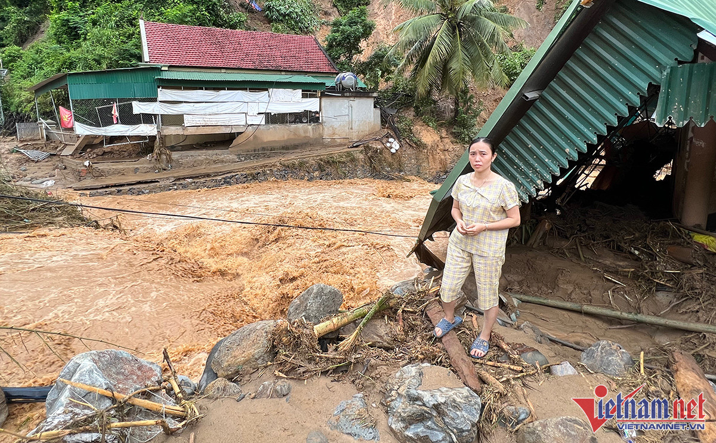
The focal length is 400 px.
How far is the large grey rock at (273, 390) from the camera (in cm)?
301.8
